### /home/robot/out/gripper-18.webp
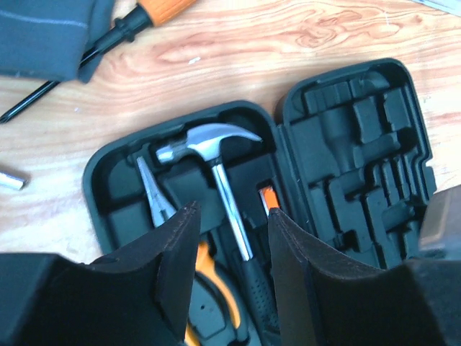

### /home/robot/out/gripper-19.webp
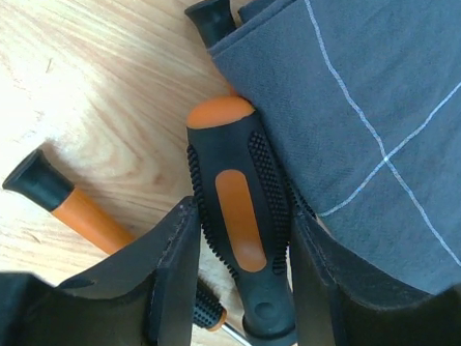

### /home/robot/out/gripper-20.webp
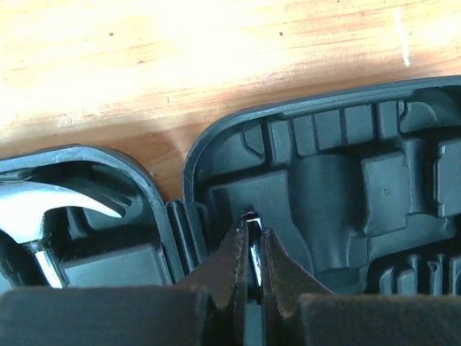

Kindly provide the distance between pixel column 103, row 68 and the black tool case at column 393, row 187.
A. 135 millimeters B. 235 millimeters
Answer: A
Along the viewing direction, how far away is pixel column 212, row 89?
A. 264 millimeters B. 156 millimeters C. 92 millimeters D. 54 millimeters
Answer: B
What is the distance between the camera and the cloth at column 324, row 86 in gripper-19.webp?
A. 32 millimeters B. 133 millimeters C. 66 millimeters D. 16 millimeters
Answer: B
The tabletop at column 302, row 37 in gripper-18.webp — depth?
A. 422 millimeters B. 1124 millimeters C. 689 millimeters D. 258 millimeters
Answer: D
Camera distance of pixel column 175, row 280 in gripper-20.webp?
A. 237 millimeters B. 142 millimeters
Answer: B
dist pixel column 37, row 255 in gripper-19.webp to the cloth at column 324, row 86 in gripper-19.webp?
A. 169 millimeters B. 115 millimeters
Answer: B
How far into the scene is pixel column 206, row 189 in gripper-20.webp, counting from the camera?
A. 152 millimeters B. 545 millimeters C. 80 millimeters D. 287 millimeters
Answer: A
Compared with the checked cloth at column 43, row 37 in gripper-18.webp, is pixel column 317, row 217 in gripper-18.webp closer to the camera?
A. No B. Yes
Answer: A
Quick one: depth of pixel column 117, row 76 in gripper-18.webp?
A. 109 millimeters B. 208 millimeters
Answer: B
